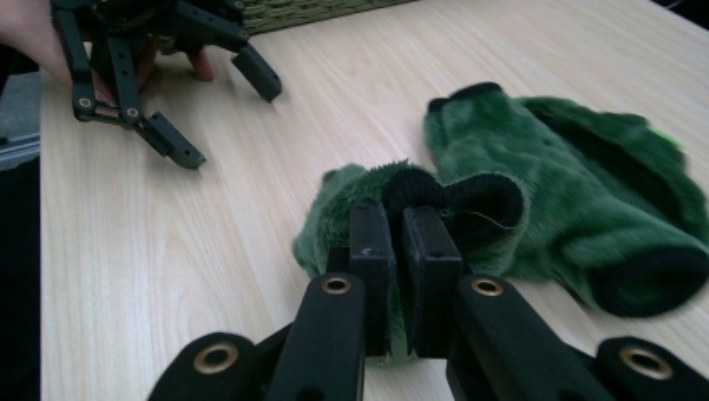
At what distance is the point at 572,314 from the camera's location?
0.195 m

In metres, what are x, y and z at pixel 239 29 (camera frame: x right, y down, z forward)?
(-0.082, -0.123, 0.260)

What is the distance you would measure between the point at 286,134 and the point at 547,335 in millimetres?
238

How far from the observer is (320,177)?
24.5cm

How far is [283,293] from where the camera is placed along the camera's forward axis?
198 millimetres

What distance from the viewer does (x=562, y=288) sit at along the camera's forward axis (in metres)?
0.204

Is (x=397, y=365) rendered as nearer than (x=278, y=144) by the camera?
Yes

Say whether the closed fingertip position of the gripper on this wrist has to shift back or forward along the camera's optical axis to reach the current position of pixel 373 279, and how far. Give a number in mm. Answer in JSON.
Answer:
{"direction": "back", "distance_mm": 39}

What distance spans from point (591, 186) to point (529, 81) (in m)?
0.164

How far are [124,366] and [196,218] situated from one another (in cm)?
8.7

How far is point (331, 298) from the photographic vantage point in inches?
2.52

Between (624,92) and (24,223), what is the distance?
0.464 m

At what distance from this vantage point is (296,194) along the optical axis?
23.7 cm

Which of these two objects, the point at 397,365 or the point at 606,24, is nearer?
the point at 397,365

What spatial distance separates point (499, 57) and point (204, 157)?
0.269m

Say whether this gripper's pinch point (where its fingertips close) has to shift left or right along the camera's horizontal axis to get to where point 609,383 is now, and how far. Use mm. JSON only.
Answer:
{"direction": "right", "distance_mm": 28}

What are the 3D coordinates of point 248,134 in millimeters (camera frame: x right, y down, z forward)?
(-78, -49, 268)

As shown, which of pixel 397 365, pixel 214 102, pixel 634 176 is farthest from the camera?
pixel 214 102

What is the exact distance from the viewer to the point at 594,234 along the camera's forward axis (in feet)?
0.574

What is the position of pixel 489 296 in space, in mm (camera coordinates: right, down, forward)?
(24, 17, 65)

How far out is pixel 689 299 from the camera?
16.5 cm

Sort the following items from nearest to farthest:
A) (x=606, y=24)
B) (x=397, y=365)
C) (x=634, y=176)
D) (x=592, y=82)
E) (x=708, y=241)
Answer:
1. (x=397, y=365)
2. (x=708, y=241)
3. (x=634, y=176)
4. (x=592, y=82)
5. (x=606, y=24)

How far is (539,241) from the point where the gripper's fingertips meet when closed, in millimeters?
114

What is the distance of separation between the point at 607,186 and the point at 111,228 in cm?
31.5

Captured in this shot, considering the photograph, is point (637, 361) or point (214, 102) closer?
point (637, 361)

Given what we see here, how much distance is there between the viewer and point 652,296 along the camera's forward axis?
17.2cm

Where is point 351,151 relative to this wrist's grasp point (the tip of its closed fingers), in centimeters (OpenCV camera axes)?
(-1.0, -4.2, 14.7)
